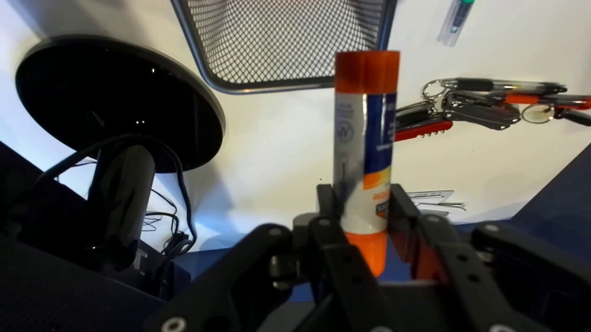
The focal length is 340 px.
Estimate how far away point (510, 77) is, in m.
0.35
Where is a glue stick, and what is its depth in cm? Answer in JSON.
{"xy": [366, 69], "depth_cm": 12.8}
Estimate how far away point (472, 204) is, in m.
0.62
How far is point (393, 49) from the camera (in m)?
0.31
